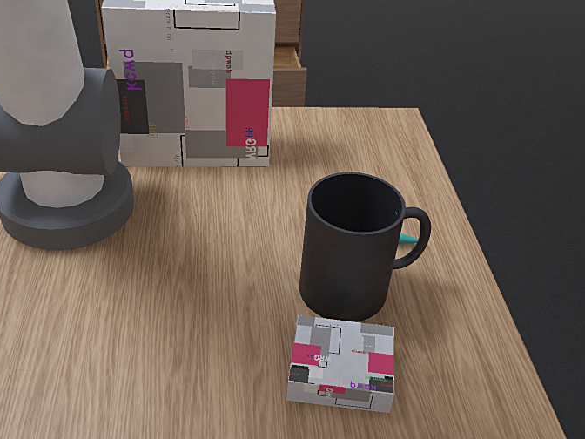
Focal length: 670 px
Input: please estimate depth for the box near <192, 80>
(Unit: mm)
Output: Depth: 726 millimetres.
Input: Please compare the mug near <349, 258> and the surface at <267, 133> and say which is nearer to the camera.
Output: The mug near <349, 258> is nearer.
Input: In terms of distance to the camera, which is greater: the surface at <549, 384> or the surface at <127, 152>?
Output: The surface at <549, 384> is further away.
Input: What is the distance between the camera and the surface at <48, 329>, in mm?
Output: About 606 millimetres.
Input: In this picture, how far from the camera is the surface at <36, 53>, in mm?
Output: I'd say 548 millimetres.
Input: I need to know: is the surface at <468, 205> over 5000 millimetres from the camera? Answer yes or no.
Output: no
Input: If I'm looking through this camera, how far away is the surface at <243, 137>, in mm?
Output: About 779 millimetres.
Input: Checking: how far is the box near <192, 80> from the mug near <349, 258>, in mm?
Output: The distance is about 282 millimetres.
